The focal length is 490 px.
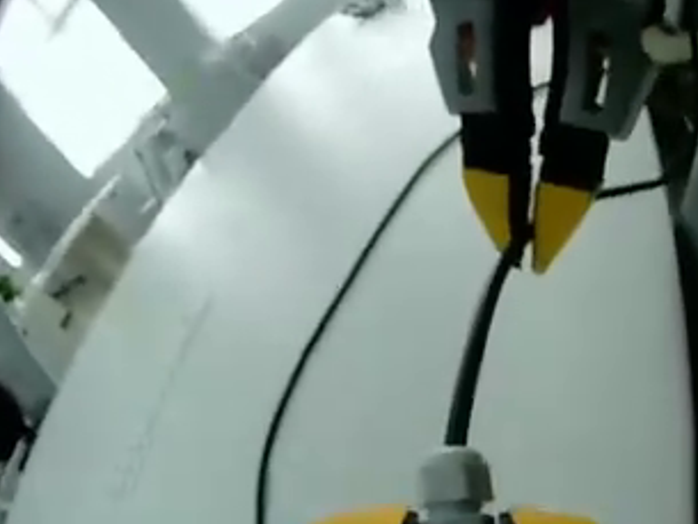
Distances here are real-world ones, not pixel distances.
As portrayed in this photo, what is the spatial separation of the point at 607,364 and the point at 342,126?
2.009 ft

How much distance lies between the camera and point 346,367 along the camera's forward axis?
386 mm

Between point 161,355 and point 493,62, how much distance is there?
1.995 feet

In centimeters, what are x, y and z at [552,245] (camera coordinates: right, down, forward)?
(7.5, -0.7, 16.8)

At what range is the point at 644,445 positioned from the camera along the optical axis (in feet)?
0.659

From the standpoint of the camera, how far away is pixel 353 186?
1.947 ft

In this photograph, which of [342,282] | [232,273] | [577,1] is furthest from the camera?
[232,273]

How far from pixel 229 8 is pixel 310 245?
244.9cm

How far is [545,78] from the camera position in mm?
492

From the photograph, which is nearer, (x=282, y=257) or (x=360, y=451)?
(x=360, y=451)

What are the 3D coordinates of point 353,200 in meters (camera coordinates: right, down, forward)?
(0.004, -0.072, 0.567)

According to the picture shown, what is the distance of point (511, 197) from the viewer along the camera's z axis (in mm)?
174

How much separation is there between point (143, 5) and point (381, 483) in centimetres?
307.6

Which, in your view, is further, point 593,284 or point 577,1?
point 593,284

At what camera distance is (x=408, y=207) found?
0.485 m

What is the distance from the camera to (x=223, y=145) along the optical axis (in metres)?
1.255

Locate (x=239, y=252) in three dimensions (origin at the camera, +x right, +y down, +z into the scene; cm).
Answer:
(-15.7, -1.4, 67.8)

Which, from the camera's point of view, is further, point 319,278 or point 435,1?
point 319,278

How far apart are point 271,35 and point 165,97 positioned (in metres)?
0.917

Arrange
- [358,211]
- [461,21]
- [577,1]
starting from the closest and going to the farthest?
[577,1]
[461,21]
[358,211]

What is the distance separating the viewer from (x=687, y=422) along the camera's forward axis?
0.630ft

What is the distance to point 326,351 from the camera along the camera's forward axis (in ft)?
1.363

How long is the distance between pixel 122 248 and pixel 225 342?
120.34 inches
